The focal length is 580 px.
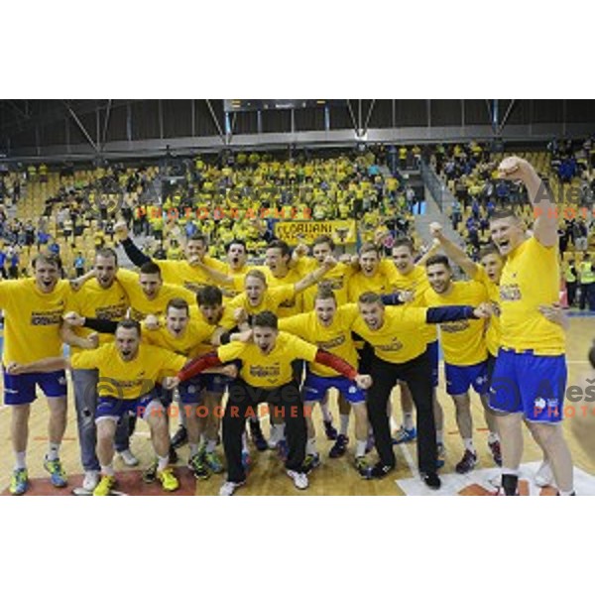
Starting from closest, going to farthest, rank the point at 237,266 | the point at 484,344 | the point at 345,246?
the point at 484,344
the point at 237,266
the point at 345,246

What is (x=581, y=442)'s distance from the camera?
6.36 feet

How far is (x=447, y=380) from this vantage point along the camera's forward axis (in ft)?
16.2

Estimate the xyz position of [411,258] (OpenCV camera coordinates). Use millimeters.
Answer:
(1026, -354, 5246)

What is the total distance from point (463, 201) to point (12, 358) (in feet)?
46.8

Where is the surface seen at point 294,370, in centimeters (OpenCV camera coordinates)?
(-3, 61, 486)

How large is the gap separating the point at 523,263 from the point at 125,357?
120 inches

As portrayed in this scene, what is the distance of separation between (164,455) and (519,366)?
2.88m

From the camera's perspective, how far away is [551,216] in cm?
367

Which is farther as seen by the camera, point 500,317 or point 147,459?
point 147,459

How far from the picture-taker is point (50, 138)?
22984 mm

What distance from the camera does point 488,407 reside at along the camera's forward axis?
16.2 feet

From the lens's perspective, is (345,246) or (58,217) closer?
(345,246)

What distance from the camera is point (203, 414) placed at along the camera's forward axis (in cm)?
516

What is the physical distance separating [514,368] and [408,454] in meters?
1.75

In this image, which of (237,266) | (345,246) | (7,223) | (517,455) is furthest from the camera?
(7,223)

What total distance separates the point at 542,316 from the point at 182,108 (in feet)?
66.7

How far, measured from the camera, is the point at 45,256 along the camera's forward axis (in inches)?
183

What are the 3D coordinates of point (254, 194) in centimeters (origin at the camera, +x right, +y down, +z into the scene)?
(-142, -339, 1917)

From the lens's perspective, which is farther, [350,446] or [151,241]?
[151,241]

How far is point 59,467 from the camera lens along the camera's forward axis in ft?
16.0

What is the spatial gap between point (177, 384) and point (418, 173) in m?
16.3

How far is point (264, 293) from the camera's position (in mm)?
5098
